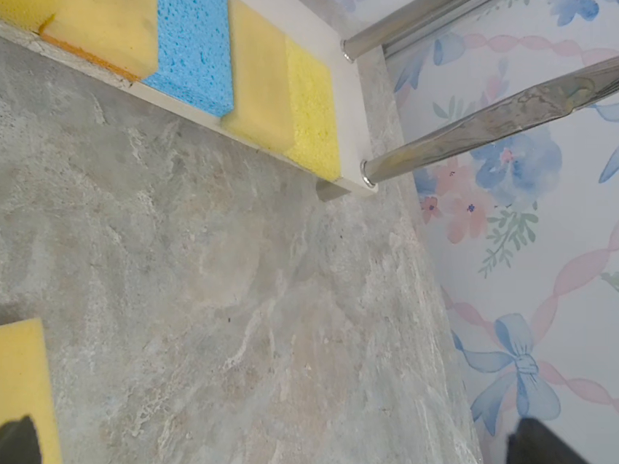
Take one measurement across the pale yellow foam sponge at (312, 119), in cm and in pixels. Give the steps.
True size ≈ 12.2 cm
Opposite edges: (312, 54), (313, 172)
Size in pixels = sqrt((313 - 312)^2 + (172 - 54)^2) = 118 px
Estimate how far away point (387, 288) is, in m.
0.645
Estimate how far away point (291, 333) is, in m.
0.474
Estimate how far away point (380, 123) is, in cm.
80.9
